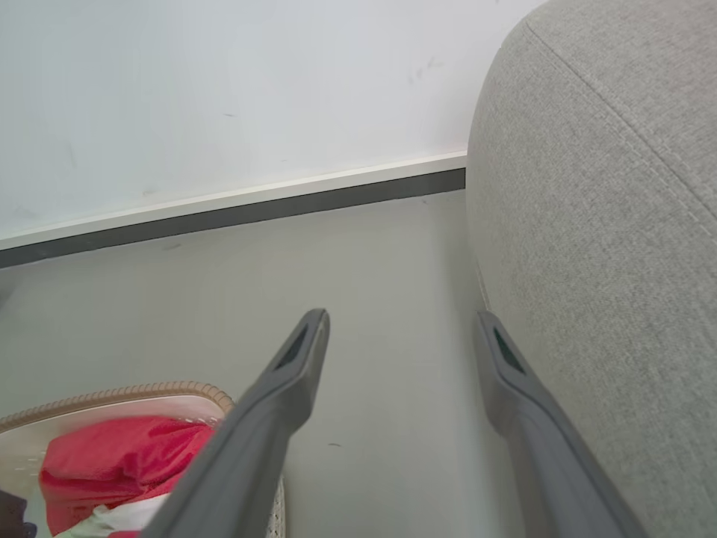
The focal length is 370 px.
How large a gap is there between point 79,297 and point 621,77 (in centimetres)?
81.9

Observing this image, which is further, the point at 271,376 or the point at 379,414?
the point at 379,414

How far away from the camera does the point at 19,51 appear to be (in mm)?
520

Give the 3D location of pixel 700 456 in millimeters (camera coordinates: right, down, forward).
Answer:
(98, 54, 87)

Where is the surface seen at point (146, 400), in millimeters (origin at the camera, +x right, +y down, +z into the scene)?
(-186, 116, 333)

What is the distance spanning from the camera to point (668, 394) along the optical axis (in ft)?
0.33

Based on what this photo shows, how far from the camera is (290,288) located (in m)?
0.58

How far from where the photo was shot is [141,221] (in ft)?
2.31

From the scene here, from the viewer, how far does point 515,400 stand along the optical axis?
0.07m

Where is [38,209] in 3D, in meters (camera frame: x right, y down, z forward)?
(-0.572, -0.105, 0.710)

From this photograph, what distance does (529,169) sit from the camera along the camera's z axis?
0.20m

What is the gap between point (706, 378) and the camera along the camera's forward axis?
9.1 cm

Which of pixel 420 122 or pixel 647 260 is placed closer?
pixel 647 260

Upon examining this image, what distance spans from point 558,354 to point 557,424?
111mm

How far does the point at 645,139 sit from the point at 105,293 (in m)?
0.78

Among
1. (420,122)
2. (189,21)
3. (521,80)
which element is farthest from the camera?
(420,122)

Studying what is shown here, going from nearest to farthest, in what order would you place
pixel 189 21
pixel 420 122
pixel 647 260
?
pixel 647 260
pixel 189 21
pixel 420 122

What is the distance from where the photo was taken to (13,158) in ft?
2.09

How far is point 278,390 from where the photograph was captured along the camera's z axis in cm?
8.0

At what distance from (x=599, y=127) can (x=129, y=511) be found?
415 mm

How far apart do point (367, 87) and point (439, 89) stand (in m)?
0.10

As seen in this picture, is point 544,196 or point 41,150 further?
point 41,150

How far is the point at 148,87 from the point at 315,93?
0.753 feet
